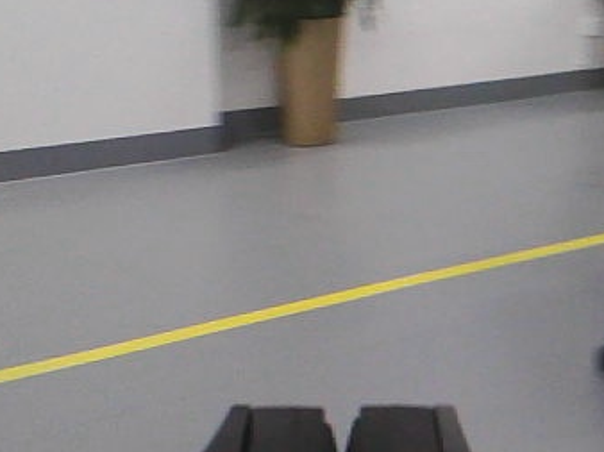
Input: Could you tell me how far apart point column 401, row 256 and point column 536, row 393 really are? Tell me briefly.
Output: I get 2.6 ft.
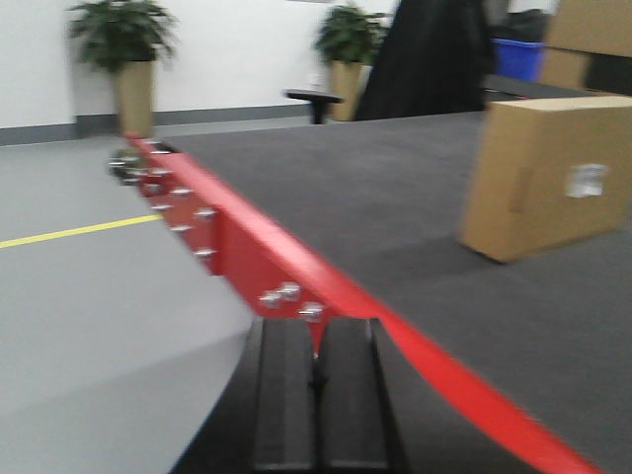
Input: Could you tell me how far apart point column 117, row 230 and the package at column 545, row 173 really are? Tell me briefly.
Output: I get 6.6 ft.
